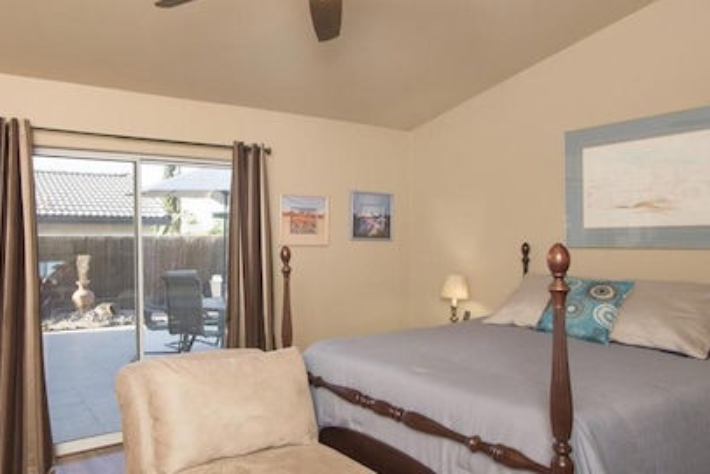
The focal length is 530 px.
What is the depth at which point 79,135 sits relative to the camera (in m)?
3.20

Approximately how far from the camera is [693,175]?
3.29 meters

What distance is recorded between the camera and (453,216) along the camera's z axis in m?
4.57

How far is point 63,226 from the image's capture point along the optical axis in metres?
3.24

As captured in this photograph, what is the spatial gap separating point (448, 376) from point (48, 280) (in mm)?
2568

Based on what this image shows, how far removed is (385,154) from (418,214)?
2.01ft

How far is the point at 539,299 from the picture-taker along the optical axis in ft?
11.3

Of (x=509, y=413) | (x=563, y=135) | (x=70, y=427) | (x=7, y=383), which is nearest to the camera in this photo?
(x=509, y=413)

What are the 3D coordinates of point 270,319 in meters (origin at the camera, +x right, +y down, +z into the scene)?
(-0.64, 0.61, 3.89)

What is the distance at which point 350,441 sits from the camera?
233cm

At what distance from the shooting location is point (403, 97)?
13.8 feet

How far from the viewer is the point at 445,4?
3038 millimetres

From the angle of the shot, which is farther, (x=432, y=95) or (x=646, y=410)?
(x=432, y=95)

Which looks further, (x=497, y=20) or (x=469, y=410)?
(x=497, y=20)

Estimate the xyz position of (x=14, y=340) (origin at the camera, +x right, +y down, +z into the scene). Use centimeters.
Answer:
(-195, 59, 281)

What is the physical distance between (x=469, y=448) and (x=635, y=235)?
2268 millimetres

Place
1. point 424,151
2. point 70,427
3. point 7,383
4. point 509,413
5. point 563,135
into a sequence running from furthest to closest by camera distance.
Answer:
point 424,151, point 563,135, point 70,427, point 7,383, point 509,413

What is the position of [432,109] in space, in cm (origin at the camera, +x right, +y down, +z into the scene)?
(62, -106, 455)

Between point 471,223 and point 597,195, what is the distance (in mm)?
1001

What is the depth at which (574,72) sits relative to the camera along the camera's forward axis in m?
3.79

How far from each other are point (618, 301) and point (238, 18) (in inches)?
101

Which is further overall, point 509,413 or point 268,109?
point 268,109

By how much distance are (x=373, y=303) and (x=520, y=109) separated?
1.95 meters
